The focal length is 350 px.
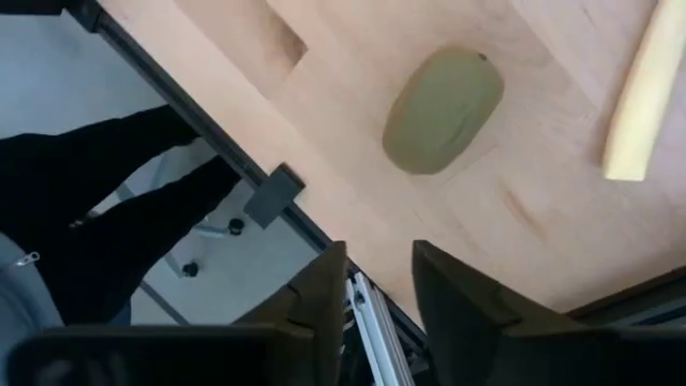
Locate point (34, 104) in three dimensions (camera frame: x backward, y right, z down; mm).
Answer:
(-1495, -1360, -394)

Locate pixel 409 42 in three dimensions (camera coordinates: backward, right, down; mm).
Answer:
(-197, 37, -87)

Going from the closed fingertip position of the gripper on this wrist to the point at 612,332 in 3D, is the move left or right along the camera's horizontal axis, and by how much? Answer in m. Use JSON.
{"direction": "right", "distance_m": 0.017}

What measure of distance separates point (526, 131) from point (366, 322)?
6.93 inches

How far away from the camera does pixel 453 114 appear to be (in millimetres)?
166

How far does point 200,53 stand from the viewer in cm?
24.1

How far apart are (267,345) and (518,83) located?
20.1cm

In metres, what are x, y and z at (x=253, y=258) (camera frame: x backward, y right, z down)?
(-1.387, -0.368, 0.260)

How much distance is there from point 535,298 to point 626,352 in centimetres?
24.2

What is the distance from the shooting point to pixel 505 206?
0.221 m

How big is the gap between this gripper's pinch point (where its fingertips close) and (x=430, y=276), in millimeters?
25

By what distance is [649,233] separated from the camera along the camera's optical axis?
201 mm

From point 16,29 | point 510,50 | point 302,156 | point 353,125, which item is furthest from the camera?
point 16,29

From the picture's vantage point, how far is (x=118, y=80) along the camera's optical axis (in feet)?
4.265

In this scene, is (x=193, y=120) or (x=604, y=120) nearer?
(x=604, y=120)

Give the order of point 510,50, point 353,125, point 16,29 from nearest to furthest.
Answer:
point 510,50, point 353,125, point 16,29

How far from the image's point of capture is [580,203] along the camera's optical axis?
0.206 metres

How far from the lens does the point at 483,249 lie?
0.785 feet

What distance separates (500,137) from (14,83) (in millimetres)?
2035

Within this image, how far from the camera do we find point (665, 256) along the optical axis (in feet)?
0.669

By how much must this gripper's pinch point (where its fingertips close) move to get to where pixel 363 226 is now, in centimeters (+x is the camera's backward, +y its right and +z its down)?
(-15.3, 0.4, 0.6)

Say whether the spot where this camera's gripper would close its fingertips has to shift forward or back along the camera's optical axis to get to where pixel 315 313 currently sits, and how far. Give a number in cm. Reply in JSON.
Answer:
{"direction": "back", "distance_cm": 4.8}

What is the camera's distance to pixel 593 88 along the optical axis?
7.05 inches

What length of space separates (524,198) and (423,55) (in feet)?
0.355

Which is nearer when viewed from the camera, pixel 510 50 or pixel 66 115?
pixel 510 50

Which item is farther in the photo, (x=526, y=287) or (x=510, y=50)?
(x=526, y=287)

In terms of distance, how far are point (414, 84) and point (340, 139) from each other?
0.078m
